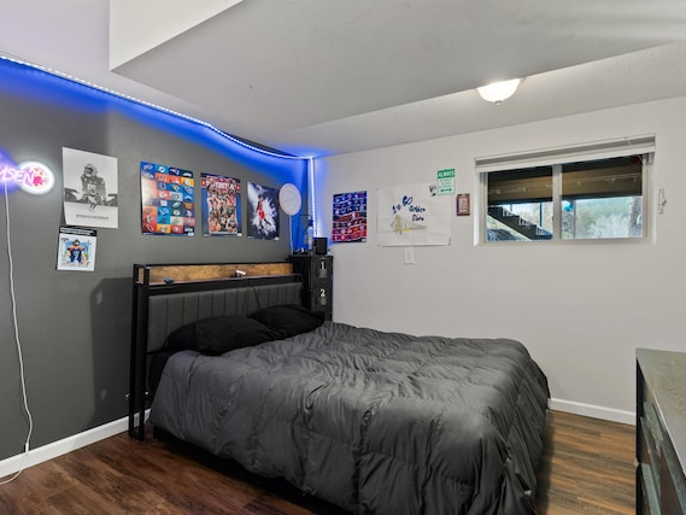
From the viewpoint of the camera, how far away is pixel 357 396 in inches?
69.0

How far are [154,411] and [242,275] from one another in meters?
1.32

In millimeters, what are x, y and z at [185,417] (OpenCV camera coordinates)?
(-989, 1005, 2238)

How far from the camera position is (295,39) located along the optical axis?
4.77ft

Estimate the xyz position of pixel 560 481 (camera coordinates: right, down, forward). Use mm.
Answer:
(1245, 1286, 2034)

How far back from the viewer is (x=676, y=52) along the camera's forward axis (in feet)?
6.59

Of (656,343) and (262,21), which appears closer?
(262,21)

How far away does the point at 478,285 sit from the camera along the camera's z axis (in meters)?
3.33

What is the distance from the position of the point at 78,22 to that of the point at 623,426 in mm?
4333

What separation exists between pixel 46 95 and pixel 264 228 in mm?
1993

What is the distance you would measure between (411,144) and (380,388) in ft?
8.76

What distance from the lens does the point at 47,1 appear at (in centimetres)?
162

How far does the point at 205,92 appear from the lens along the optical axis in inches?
76.9

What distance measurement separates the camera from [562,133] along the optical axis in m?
2.97

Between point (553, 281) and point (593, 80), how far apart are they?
1.54 meters

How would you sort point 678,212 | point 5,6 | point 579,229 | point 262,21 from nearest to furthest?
point 262,21 < point 5,6 < point 678,212 < point 579,229

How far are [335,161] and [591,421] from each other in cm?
348

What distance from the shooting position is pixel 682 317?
2.58m

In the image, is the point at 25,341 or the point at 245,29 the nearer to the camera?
the point at 245,29

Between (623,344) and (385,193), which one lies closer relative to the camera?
(623,344)

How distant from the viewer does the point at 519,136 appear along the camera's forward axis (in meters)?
3.15

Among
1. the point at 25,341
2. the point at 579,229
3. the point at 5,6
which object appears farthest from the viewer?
the point at 579,229

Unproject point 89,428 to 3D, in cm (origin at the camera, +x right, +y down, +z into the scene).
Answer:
(-175, 119, 247)
